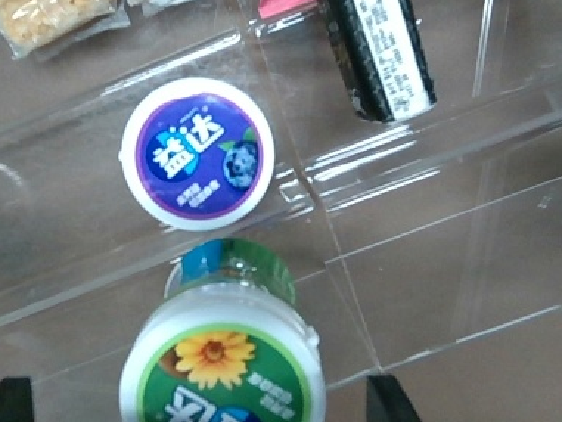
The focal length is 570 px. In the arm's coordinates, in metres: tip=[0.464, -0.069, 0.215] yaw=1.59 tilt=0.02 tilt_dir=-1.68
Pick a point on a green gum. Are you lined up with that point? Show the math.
Green gum: pixel (220, 385)
Going straight down, the gripper lands at: (205, 382)
Offset right in the image ≈ 0.005 m
Offset up in the image ≈ 0.003 m
Image right, in the arm's axes = (cos(yaw), sin(yaw)) = (cos(1.59), sin(1.59)) = (-0.019, 1.000)
Image up, in the arm's axes = (-sin(yaw), cos(yaw)) = (-1.000, -0.019)
Move = offset right · image right + offset up · image up = 0.005 · (-0.019, 1.000) + 0.003 · (-1.000, -0.019) = (-0.003, 0.005) m
Goal = tip + move = (0.464, -0.069) + (-0.003, 0.005) = (0.461, -0.064) m
Distance to move = √((-0.003)² + 0.005²) = 0.006 m
Lined up (within 0.02 m)? 0.006 < 0.02, so yes
